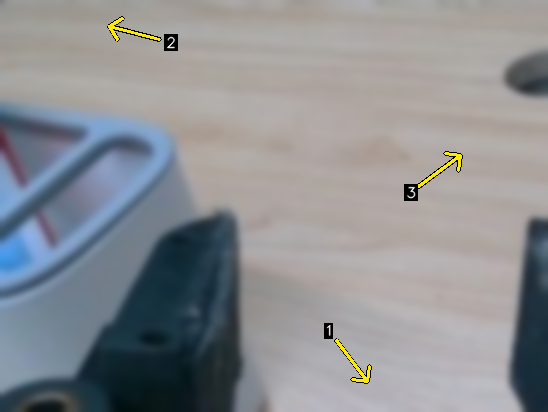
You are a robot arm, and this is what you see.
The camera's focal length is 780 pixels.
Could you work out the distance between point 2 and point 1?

Around 434 millimeters.

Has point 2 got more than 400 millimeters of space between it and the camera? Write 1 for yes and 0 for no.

1

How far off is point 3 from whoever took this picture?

Around 377 millimeters.

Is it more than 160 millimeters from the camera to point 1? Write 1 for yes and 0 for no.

1

